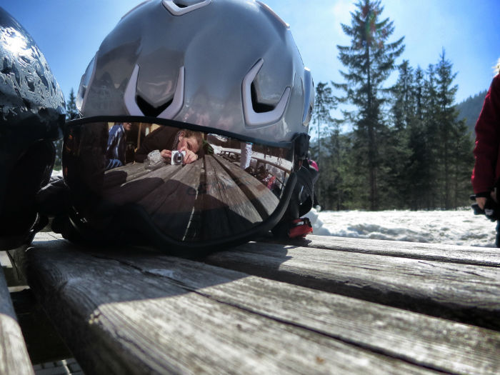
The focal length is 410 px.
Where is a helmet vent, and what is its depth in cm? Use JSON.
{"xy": [258, 108], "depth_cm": 40.2}
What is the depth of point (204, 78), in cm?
37.4
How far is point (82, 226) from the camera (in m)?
0.40
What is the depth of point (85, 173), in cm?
38.0
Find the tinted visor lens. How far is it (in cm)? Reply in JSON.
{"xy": [172, 178], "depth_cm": 36.2}
